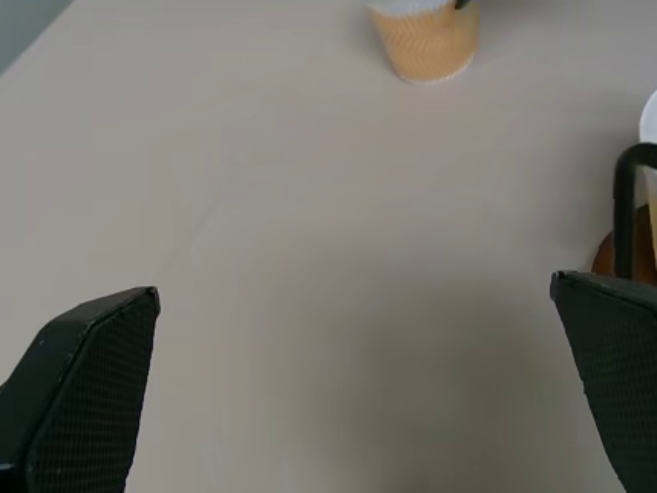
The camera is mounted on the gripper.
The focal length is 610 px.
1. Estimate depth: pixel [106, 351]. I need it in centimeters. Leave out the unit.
7.8
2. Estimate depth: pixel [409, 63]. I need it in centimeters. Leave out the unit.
37.4
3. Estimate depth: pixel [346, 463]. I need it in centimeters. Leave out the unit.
27.1
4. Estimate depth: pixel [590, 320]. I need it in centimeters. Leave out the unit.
9.6
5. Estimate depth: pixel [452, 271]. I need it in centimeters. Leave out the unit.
30.7
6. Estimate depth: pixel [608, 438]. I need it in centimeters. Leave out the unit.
9.2
